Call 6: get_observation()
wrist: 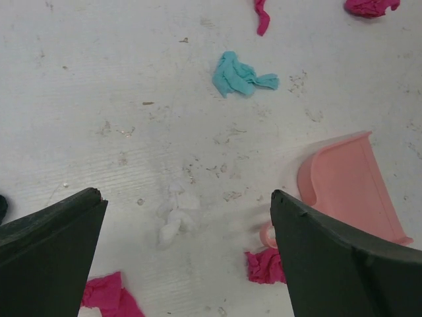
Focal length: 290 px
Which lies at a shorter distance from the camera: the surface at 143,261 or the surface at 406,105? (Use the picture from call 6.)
surface at 143,261
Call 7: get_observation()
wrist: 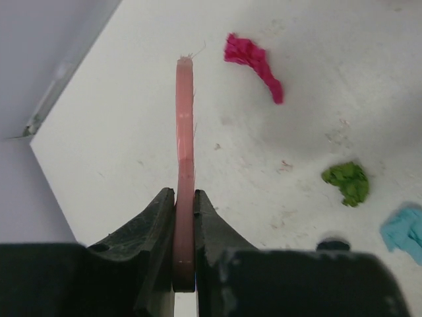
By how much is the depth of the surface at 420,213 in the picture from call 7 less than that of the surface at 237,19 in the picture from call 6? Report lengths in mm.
83
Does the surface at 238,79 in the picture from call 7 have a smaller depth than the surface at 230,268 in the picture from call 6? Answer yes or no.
no
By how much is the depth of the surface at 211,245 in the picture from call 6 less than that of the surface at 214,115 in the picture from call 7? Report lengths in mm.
84
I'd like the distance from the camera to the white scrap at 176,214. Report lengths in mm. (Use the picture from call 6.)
295
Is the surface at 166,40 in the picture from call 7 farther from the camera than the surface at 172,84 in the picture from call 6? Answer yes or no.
yes
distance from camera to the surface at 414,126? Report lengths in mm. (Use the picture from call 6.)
408
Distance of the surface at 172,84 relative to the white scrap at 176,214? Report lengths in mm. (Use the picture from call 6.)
149
